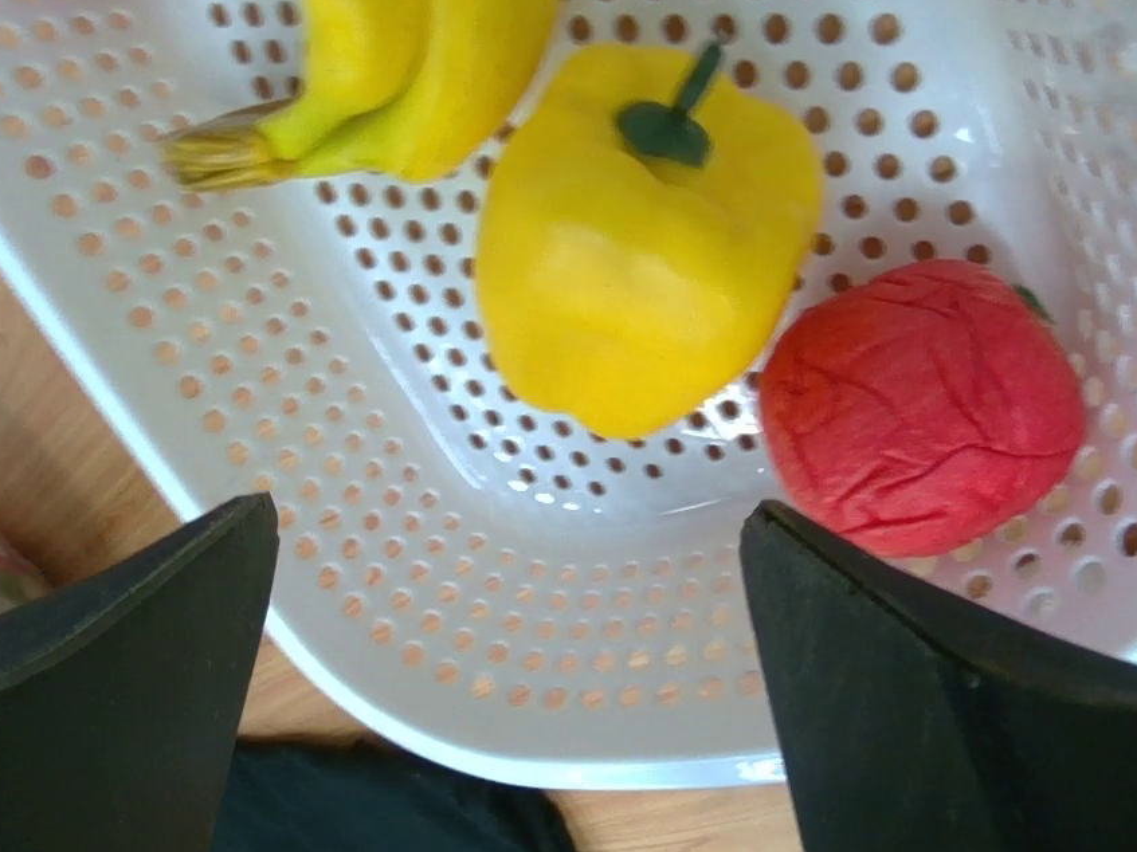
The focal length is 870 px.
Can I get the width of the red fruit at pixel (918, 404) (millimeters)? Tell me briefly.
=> The red fruit at pixel (918, 404) measures 62 millimeters across.
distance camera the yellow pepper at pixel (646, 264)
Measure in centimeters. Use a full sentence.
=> The depth of the yellow pepper at pixel (646, 264) is 17 centimeters.
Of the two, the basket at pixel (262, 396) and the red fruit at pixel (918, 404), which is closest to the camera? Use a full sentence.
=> Out of the basket at pixel (262, 396) and the red fruit at pixel (918, 404), closest to the camera is the red fruit.
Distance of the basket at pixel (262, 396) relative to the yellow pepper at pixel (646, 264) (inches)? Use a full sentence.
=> The yellow pepper at pixel (646, 264) and the basket at pixel (262, 396) are 5 inches apart.
